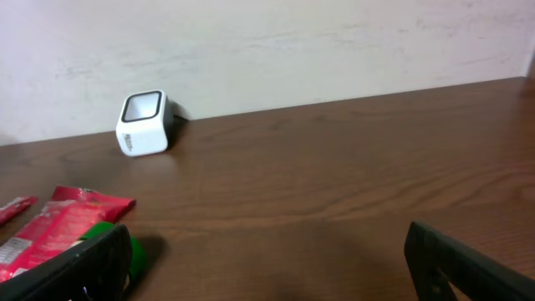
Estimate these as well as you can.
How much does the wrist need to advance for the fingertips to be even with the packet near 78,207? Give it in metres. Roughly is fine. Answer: 0.21 metres or so.
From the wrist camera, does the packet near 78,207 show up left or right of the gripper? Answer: I'd say left.
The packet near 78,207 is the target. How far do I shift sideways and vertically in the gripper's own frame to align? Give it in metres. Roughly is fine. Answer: The gripper should go 0.24 metres to the left and 0.14 metres down.
